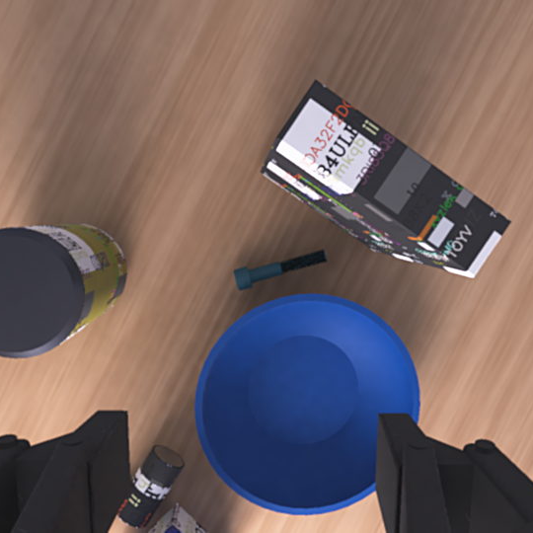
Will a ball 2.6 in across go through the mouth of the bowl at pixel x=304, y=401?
Yes.
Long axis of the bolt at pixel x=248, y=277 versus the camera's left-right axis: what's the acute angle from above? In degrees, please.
15°.
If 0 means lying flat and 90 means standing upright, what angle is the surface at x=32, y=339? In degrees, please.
0°.
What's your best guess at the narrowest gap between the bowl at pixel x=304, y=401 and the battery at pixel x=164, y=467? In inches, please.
1.2 in.
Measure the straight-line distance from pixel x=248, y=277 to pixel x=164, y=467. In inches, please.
5.6 in.
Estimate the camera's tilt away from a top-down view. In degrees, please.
6°.
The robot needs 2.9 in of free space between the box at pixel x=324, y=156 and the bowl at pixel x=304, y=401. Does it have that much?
No.
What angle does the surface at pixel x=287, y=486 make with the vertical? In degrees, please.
38°.
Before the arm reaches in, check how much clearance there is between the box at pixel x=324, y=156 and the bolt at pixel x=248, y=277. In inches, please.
0.8 in.
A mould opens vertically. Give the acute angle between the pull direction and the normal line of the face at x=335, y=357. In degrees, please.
0°.
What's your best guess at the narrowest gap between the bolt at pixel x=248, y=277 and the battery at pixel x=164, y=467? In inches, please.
4.9 in.
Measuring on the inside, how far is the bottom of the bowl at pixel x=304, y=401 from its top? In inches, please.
1.4 in.
